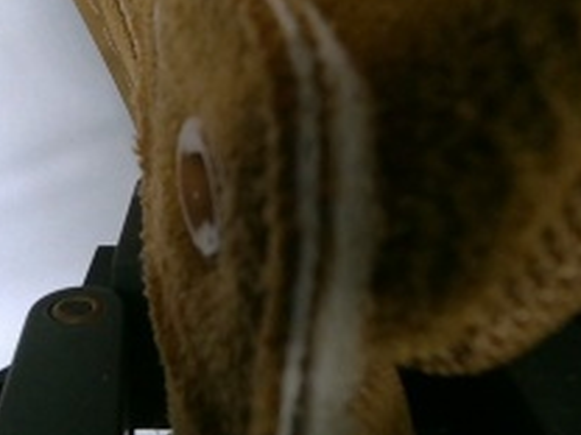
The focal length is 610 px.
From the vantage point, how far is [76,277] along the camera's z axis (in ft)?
0.574

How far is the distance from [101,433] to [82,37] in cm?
13.5

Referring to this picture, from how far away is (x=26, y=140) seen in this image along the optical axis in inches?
6.52

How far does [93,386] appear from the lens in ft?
0.207

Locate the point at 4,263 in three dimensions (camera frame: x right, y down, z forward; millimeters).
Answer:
(-84, 14, 170)

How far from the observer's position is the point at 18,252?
0.170 meters

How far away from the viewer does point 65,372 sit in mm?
64

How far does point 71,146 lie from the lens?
0.168 meters

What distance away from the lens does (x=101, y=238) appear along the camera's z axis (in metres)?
0.174

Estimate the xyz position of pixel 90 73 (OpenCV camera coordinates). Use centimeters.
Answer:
(-5.7, -4.1, 16.6)

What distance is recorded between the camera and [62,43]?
0.163 m

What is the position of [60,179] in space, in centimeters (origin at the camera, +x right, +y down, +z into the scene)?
(-6.7, -1.1, 16.9)

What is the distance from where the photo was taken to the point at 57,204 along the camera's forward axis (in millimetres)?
170
